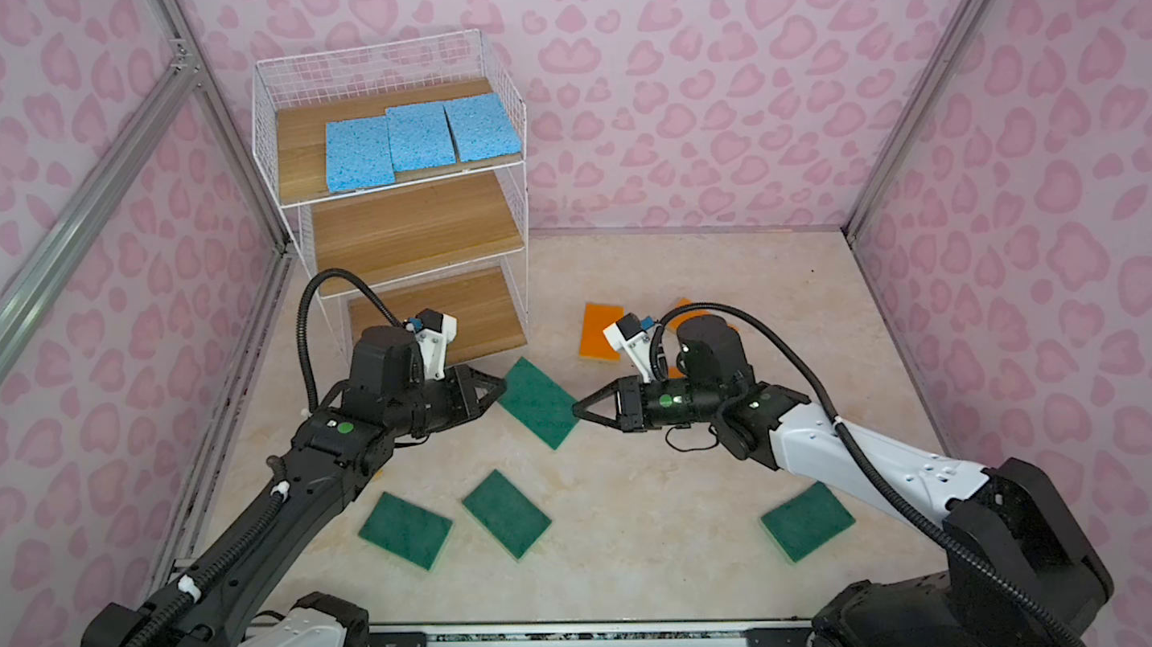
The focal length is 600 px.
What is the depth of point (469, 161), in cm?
73.5
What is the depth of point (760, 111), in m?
1.062
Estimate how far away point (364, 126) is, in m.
0.761
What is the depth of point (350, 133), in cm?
74.9
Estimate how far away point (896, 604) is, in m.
0.563
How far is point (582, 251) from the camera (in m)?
1.208
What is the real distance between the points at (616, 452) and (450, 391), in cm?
34.5
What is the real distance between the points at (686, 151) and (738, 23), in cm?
24.3
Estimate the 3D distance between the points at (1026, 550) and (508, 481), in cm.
60.3
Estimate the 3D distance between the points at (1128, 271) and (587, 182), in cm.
77.9
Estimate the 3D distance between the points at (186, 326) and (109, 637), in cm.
65.9
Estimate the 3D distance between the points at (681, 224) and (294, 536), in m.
0.972
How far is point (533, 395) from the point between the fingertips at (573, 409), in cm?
5.6
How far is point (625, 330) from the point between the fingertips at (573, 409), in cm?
12.4
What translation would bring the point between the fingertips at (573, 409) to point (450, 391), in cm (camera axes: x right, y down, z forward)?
-15.0, -3.7, -7.5
